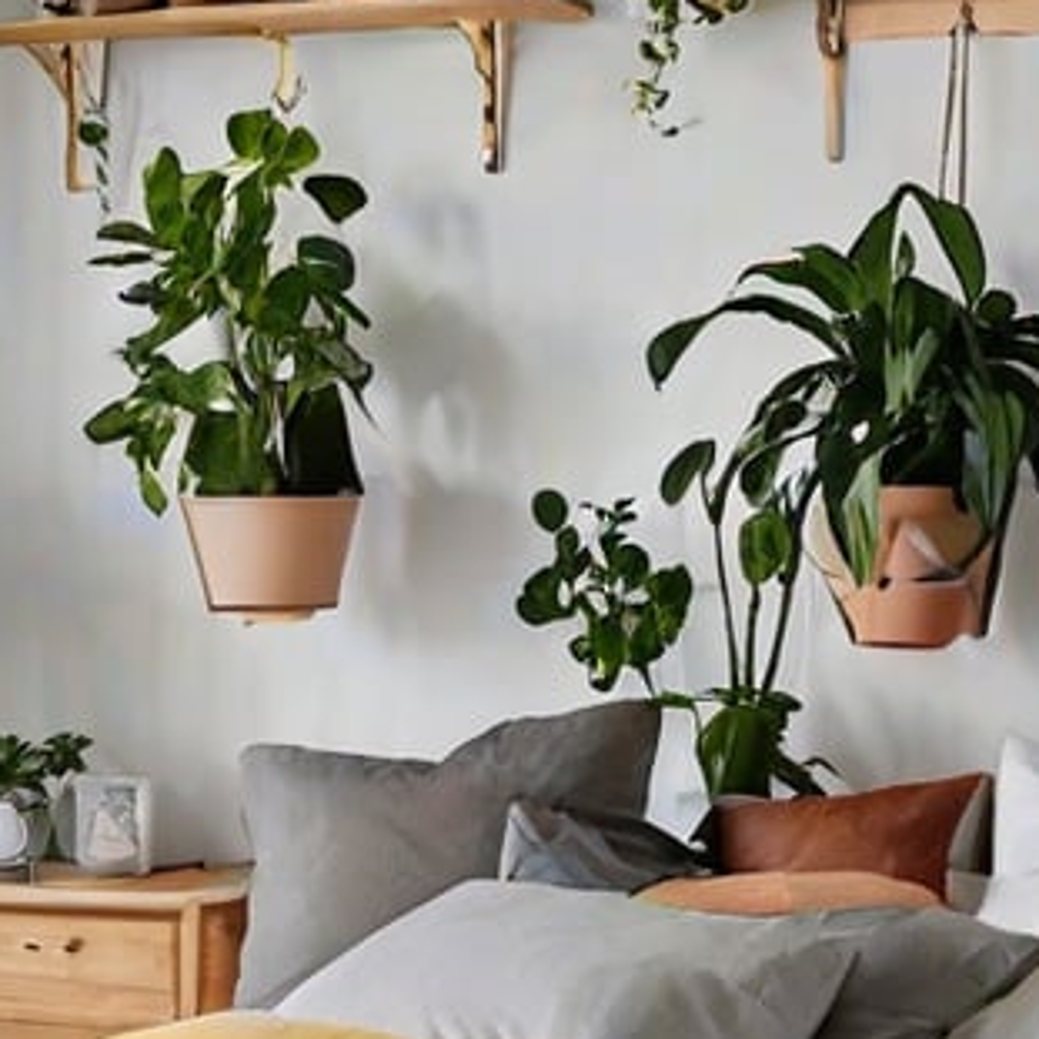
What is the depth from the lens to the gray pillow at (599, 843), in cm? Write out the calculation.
Opposite edges: (502, 838), (700, 863)
True size across the view ≈ 23.2 cm
Apparent size = √((700 − 502)² + (863 − 838)²) = 200 px
Focal length ≈ 3350 px
Distance = focal length × true size ÷ apparent size = 3350 × 23.2 ÷ 200 = 388.6 cm
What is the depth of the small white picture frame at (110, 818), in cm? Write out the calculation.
Opposite edges: (110, 774), (110, 876)
True size across the view ≈ 14.1 cm
Apparent size = 876 − 774 = 102 px
Distance = focal length × true size ÷ apparent size = 3350 × 14.1 ÷ 102 = 463.1 cm
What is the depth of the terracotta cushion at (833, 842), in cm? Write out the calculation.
Opposite edges: (714, 861), (991, 828)
True size across the view ≈ 33.2 cm
Apparent size = √((991 − 714)² + (861 − 828)²) = 279 px
Distance = focal length × true size ÷ apparent size = 3350 × 33.2 ÷ 279 = 398.6 cm
